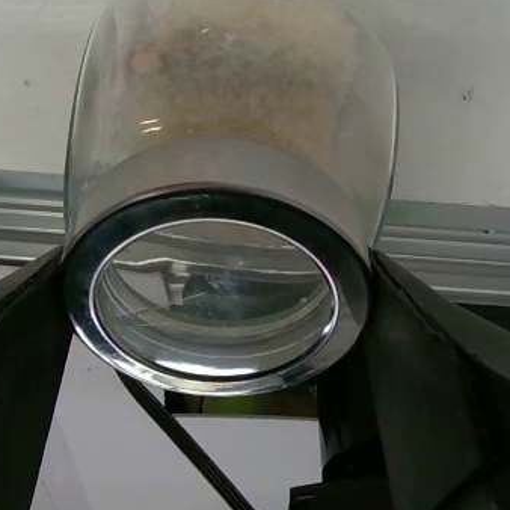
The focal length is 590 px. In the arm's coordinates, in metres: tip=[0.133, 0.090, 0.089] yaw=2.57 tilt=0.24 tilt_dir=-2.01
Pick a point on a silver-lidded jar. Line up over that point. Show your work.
Silver-lidded jar: pixel (233, 145)
Where the gripper would land: (236, 106)
Offset right in the picture ≈ 0.003 m
Offset up in the picture ≈ 0.036 m, after correcting for the viewing angle (in raw pixels, the point is below the landing spot)
Picture right, in the arm's axes = (cos(yaw), sin(yaw)) = (cos(2.57), sin(2.57)) = (-0.841, 0.541)
Picture up, in the arm's axes = (-sin(yaw), cos(yaw)) = (-0.541, -0.841)
Move = offset right × picture right + offset up × picture up = 0.003 × (-0.841, 0.541) + 0.036 × (-0.541, -0.841) = (-0.022, -0.029) m
Goal = tip + move = (0.133, 0.090) + (-0.022, -0.029) = (0.111, 0.061) m
Length of the move = √((-0.022)² + (-0.029)²) = 0.036 m
Lined up before the move (within 0.02 m)? 0.036 ≥ 0.02, so no
